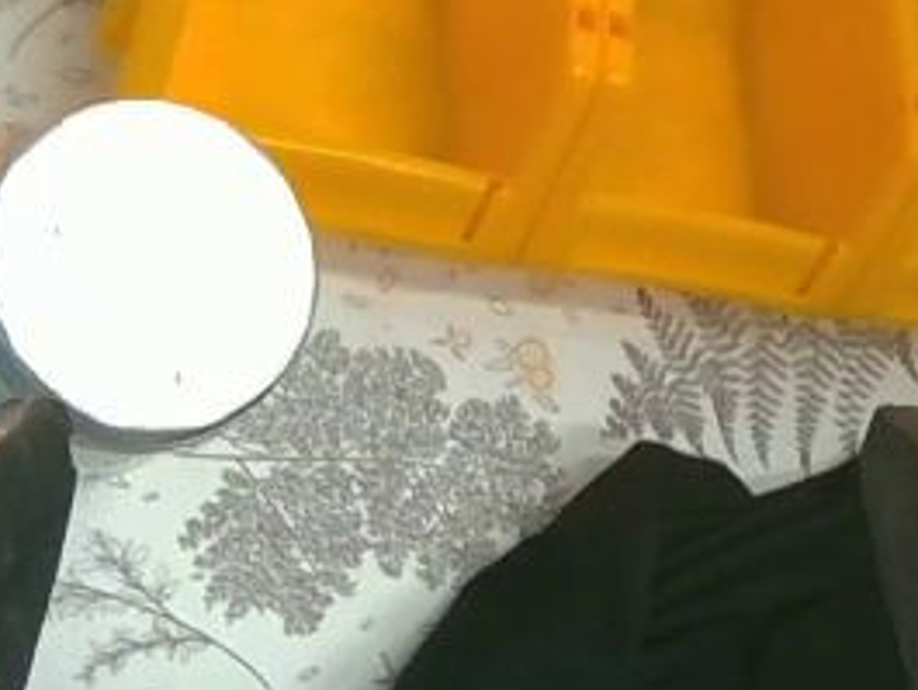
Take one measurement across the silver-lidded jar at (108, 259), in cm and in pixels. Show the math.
Real span ~ 5.6 cm
Edges: (100, 447), (116, 101)
Span in the image = sqrt((116 - 100)**2 + (447 - 101)**2) = 346 px
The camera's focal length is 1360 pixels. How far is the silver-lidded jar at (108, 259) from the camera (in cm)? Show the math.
Depth = focal length * real span / span in the image = 1360 * 5.6 / 346 = 22.0 cm
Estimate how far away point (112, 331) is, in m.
0.215
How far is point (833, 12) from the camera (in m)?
0.453
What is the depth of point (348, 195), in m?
0.371
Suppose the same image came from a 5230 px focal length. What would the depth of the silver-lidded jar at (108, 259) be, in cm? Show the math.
Depth = focal length * real span / span in the image = 5230 * 5.6 / 346 = 84.6 cm
